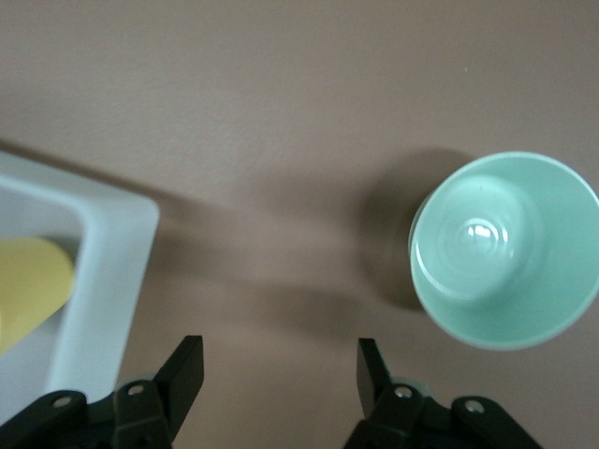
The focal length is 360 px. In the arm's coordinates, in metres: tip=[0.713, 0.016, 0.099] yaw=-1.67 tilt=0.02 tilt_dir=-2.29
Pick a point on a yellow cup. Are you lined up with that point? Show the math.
Yellow cup: pixel (28, 285)
Where the gripper would land: (286, 299)
Gap right in the image ≈ -0.150 m
Gap up in the image ≈ 0.027 m
Image right, in the arm's axes = (cos(yaw), sin(yaw)) = (cos(-1.67), sin(-1.67)) = (-0.099, -0.995)
Image up, in the arm's axes = (-sin(yaw), cos(yaw)) = (0.995, -0.099)
Move = gap right × image right + gap up × image up = -0.150 × (-0.099, -0.995) + 0.027 × (0.995, -0.099) = (0.042, 0.147) m
New position = tip + move = (0.713, 0.016) + (0.042, 0.147) = (0.755, 0.163) m
Distance to move = √(0.042² + 0.147²) = 0.153 m
Lined up (within 0.02 m)? 0.153 ≥ 0.02, so no
